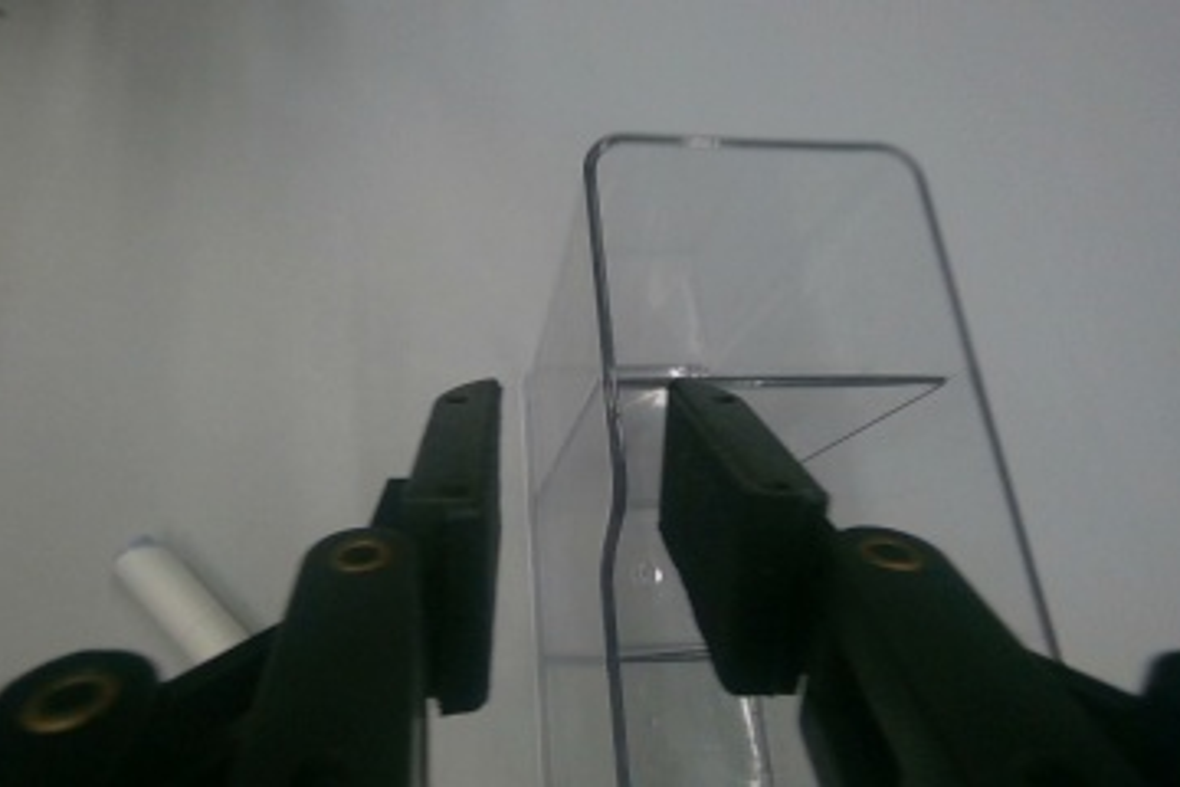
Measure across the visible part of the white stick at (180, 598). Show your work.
Physical size ≈ 1.4 cm
Edge pixels: (154, 622), (200, 581)
Size in pixels = √((200 - 154)² + (622 - 581)²) = 62 px
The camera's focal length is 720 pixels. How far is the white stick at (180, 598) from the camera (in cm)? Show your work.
Depth = focal length × physical size / size in pixels = 720 × 1.4 / 62 = 16.3 cm
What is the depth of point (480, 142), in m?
0.246
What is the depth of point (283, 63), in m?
0.248
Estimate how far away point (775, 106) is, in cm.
26.7
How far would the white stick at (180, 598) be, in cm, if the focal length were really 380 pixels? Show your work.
Depth = focal length × physical size / size in pixels = 380 × 1.4 / 62 = 8.6 cm
